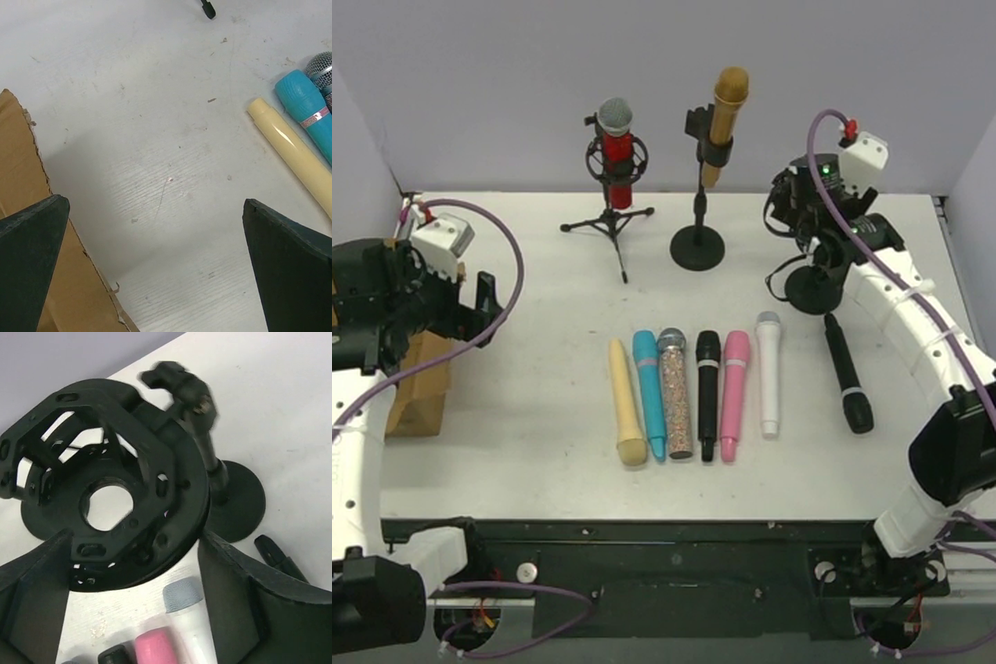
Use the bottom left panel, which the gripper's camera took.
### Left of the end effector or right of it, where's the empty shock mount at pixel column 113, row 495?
left

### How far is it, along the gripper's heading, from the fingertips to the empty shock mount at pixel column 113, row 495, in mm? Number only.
203

